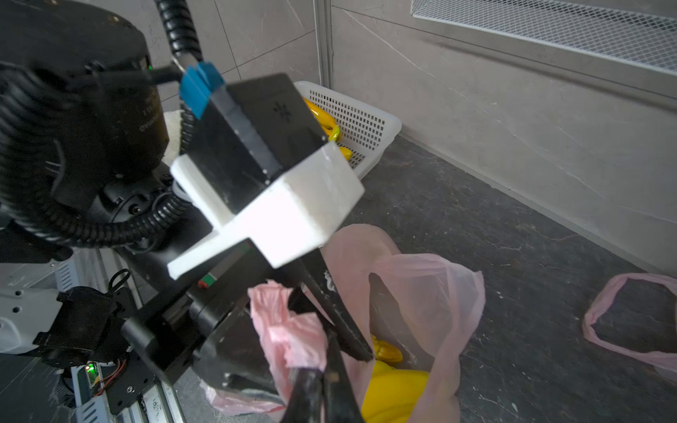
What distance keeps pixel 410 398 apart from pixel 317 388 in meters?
0.28

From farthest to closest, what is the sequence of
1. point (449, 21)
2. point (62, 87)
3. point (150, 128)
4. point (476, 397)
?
point (449, 21) > point (476, 397) > point (150, 128) > point (62, 87)

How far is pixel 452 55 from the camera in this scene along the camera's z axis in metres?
0.49

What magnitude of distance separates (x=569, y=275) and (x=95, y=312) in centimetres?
76.3

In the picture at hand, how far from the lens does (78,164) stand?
0.339 ft

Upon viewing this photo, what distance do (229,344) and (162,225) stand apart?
2.76 inches

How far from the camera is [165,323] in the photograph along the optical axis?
10.4 centimetres

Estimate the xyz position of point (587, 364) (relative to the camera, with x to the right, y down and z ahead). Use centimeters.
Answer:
(38.1, 20.7, 34.4)

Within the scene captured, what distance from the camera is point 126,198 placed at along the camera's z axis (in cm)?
12.6

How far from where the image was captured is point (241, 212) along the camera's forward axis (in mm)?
70

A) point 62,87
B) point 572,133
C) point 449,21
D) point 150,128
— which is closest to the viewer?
point 62,87

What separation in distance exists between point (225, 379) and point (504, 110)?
60.1 centimetres

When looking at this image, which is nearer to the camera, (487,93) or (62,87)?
(62,87)

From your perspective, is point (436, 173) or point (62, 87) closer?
point (62, 87)

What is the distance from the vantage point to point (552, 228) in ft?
1.52

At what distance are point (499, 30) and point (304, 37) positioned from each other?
0.51m

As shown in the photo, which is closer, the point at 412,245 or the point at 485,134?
the point at 412,245

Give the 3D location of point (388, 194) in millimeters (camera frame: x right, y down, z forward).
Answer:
(145, -38, 549)

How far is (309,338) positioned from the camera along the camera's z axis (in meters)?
0.08

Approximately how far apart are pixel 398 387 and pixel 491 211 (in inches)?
15.40

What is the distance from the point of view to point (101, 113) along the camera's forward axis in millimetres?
96

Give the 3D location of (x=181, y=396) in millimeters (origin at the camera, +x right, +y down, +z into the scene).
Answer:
(-225, 269, 369)

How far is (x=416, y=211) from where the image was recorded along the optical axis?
516 millimetres
